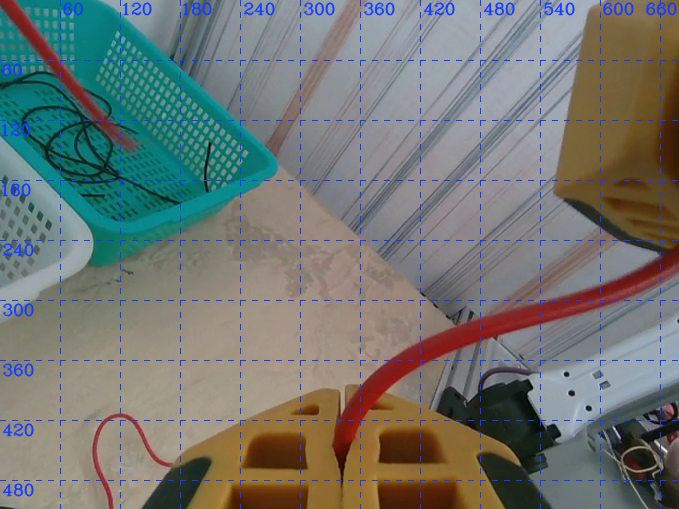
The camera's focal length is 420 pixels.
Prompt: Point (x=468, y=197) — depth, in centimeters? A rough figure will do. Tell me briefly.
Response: The camera is 70 cm from point (x=468, y=197).

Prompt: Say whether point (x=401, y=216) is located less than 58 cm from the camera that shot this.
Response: Nope

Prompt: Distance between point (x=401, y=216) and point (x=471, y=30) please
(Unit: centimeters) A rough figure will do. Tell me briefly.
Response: Around 31 cm.

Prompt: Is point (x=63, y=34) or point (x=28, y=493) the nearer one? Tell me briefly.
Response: Point (x=28, y=493) is in front.

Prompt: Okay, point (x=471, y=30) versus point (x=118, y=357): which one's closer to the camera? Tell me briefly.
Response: Point (x=118, y=357) sits closer.

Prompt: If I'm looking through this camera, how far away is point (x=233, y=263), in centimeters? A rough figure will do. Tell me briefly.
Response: That's 53 cm.

